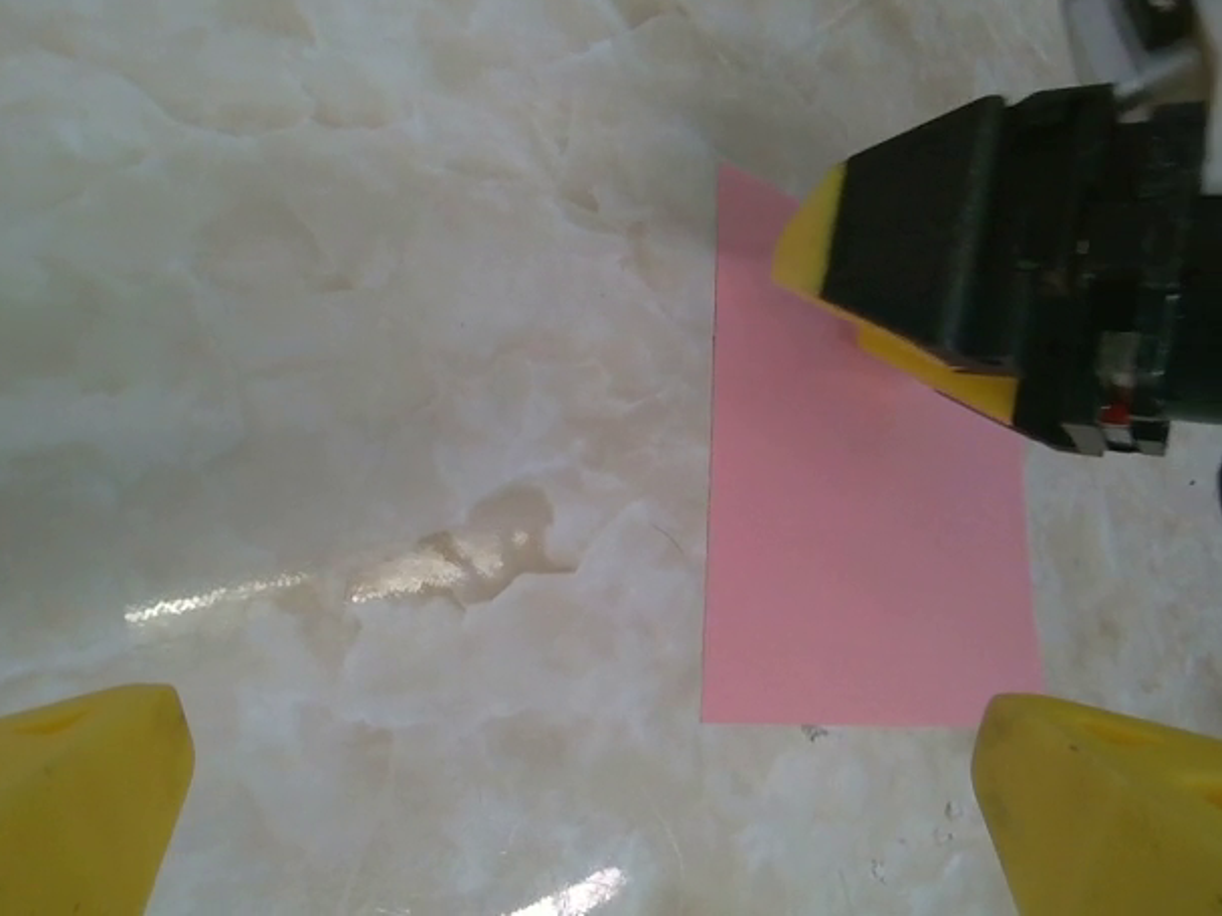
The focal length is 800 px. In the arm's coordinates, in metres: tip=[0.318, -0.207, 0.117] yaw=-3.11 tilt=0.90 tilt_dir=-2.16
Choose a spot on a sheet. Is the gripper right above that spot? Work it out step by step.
Sheet: at (862, 534)
Spot straight below the gripper: (308, 681)
Offset right in the image ≈ 0.193 m
Offset up in the image ≈ 0.046 m
Image right, in the arm's axes = (cos(yaw), sin(yaw)) = (cos(-3.11), sin(-3.11)) = (-1.000, -0.032)
Image up, in the arm's axes = (-sin(yaw), cos(yaw)) = (0.032, -1.000)
Move = offset right × image right + offset up × image up = 0.193 × (-1.000, -0.032) + 0.046 × (0.032, -1.000) = (-0.192, -0.052) m
New position = tip + move = (0.318, -0.207) + (-0.192, -0.052) = (0.126, -0.259) m
Distance to move = √((-0.192)² + (-0.052)²) = 0.199 m
Lined up (within 0.02 m)? 0.199 ≥ 0.02, so no
